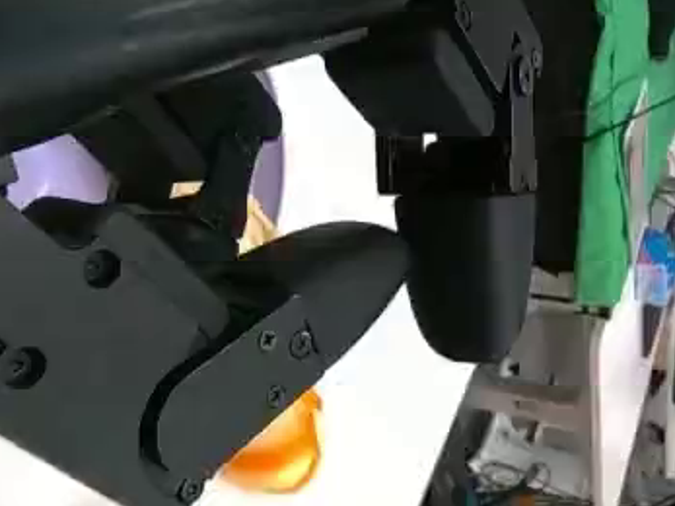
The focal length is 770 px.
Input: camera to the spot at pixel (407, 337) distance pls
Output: Roughly 69.4 cm
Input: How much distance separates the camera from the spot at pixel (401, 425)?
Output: Roughly 69.6 cm
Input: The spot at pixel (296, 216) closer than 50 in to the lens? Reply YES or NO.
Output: YES
